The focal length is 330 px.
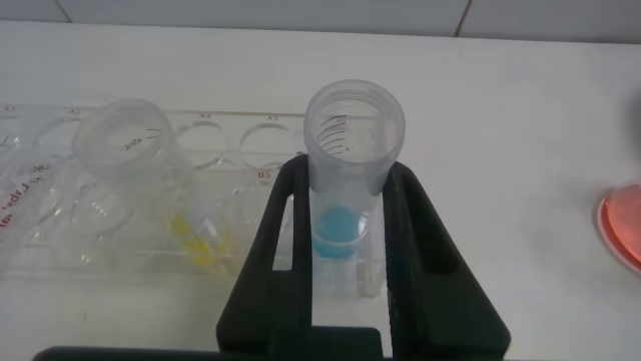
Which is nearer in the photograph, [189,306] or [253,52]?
[189,306]

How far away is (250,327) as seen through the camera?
0.068m

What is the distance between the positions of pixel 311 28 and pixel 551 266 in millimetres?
293

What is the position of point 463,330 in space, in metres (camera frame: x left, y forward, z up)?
(-0.030, 0.067, -0.030)

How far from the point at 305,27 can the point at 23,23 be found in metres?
0.293

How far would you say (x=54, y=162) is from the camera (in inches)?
9.69

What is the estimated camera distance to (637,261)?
0.209 meters

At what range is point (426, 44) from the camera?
326 mm

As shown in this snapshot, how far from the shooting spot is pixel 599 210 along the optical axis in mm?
232

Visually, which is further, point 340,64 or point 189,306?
point 340,64

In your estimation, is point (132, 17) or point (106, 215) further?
point (132, 17)

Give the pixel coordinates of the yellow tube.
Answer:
(140, 165)

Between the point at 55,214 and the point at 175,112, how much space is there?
11.4 cm

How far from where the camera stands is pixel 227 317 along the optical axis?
0.232 ft

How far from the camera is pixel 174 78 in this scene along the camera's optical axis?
296 millimetres

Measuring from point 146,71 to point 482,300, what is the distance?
329mm

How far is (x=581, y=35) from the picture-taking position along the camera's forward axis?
326 mm

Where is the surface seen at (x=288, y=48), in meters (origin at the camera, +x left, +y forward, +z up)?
(0.029, 0.320, 0.133)
